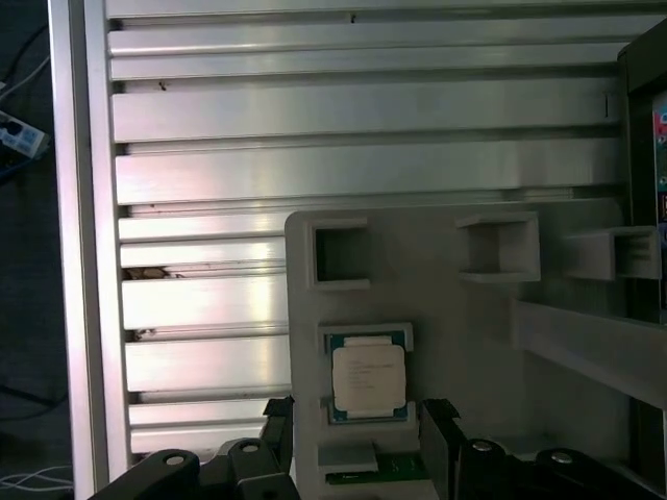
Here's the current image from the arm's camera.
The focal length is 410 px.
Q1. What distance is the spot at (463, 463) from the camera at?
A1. Depth: 10.0 cm.

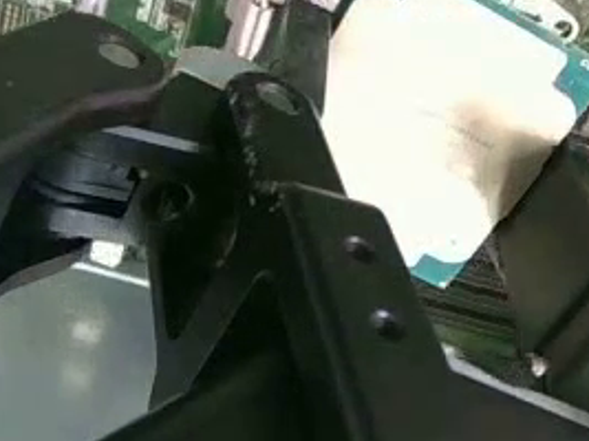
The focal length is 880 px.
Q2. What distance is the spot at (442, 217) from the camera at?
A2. Depth: 15.3 cm.

